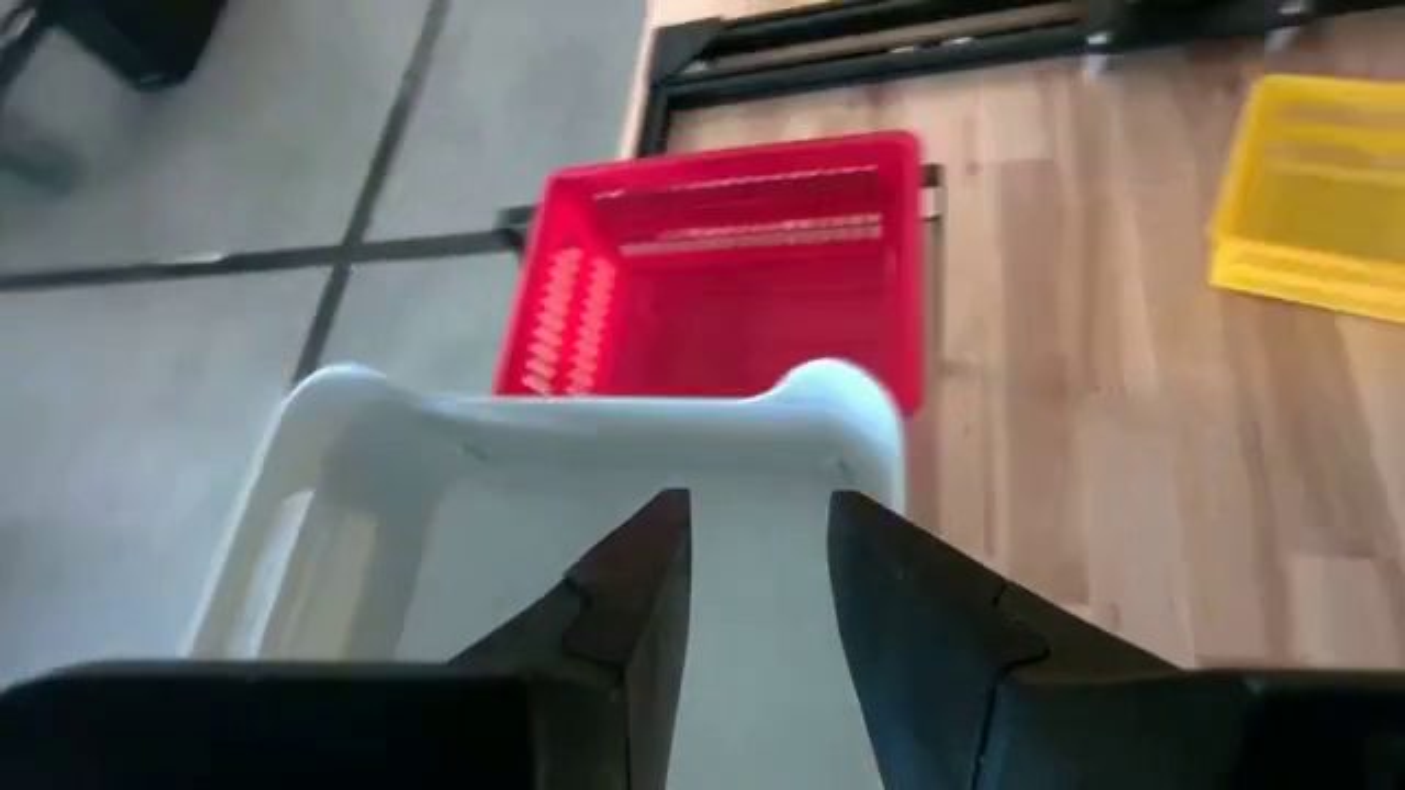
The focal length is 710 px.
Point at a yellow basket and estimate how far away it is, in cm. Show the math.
Location: (1309, 216)
Edge pixels: (1306, 303), (1319, 77)
Span in pixels = sqrt((1319 - 1306)**2 + (303 - 77)**2) = 226 px
True span ~ 12.2 cm
Depth = focal length * true span / span in pixels = 710 * 12.2 / 226 = 38.3 cm
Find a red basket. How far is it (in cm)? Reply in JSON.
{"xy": [725, 264], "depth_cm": 32.8}
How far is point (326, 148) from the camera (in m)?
2.161
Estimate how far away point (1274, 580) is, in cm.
34.0
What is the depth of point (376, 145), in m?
2.087
